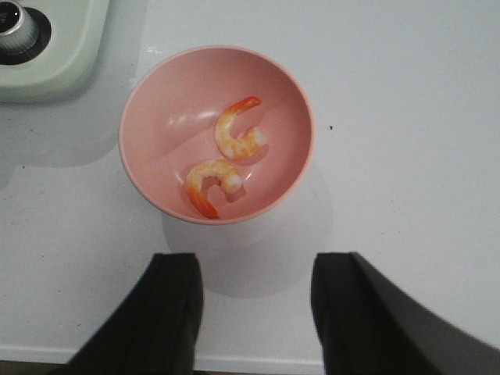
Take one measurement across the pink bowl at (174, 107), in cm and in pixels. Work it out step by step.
True size ≈ 13.3 cm
Opposite edges: (119, 135), (313, 135)
Size in the image = 313 − 119 = 194 px
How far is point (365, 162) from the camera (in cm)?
32.2
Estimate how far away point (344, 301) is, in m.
0.091
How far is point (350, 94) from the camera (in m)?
0.342
